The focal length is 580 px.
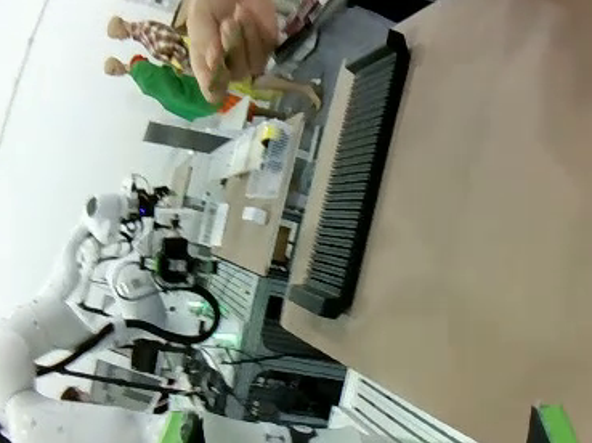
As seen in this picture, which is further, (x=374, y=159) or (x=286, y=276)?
(x=286, y=276)

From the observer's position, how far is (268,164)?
216.7cm

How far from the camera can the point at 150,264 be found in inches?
44.45

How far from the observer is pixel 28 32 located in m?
4.767

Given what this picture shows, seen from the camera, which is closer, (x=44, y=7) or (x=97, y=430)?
(x=97, y=430)

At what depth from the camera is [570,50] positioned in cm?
54.8

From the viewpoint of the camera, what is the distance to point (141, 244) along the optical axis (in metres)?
1.160

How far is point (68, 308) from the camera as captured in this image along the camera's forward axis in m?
1.094

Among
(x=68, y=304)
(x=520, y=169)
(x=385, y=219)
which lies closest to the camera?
(x=520, y=169)

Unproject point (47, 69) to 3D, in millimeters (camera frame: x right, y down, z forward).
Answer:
(-2305, -1409, 4880)

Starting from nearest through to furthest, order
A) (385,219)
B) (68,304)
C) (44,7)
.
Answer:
(385,219)
(68,304)
(44,7)

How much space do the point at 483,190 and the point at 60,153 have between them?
499.9 centimetres

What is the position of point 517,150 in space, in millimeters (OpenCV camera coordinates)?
(243, -81, 602)

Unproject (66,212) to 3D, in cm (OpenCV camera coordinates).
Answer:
(-212.8, -10.1, 506.6)

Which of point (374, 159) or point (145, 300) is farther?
point (145, 300)

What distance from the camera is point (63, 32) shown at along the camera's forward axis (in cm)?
490.3

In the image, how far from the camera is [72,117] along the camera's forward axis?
5009 mm

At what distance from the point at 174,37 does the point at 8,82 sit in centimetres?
196.6

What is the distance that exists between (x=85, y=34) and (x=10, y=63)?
756 mm

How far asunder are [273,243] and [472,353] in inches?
58.24

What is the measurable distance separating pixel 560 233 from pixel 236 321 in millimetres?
1794

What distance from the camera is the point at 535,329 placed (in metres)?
0.507

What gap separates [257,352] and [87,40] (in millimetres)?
4066
